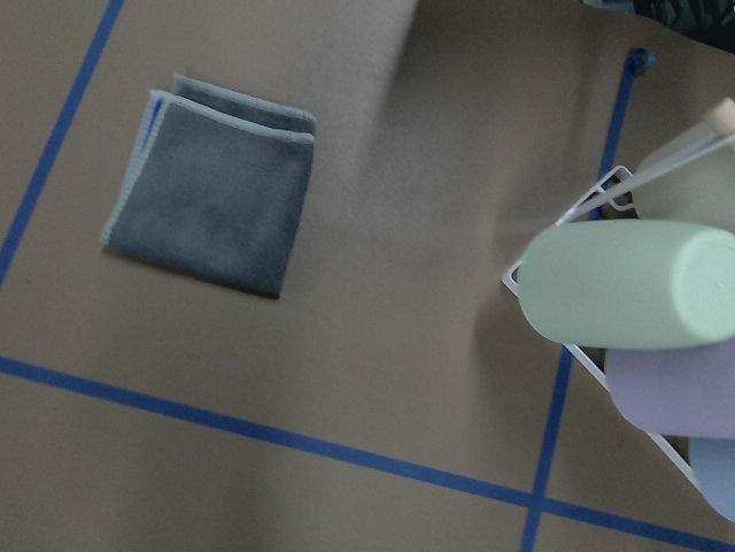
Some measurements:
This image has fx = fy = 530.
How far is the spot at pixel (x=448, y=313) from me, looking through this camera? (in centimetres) 38.7 cm.
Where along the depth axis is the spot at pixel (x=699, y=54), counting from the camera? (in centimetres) 44.8 cm.
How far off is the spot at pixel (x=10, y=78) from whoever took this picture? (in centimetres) 37.6 cm.
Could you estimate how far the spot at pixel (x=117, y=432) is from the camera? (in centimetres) 34.8 cm.
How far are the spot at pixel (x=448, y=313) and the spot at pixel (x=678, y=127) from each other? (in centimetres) 25.1 cm.
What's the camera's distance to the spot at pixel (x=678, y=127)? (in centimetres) 43.5 cm.
